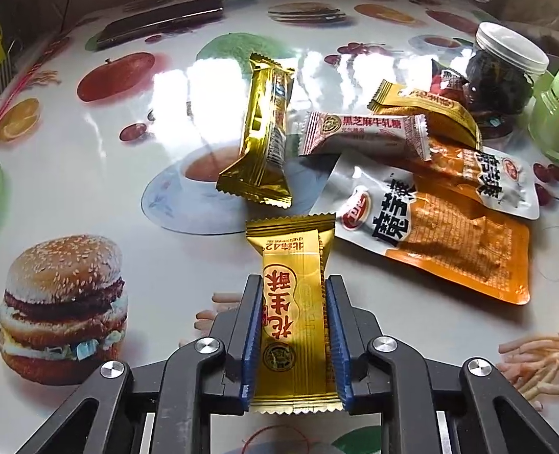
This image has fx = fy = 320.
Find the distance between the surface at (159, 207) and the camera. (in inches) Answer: Somewhere near 6.3 in.
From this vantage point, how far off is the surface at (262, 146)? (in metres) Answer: It's about 0.151 m away.
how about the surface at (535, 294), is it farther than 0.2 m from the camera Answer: no
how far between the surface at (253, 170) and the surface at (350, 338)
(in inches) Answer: It's about 3.7 in.
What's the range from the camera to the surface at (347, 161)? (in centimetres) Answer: Close to 16.5 cm.
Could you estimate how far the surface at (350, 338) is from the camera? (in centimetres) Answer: The surface at (350, 338) sits about 8.3 cm away.
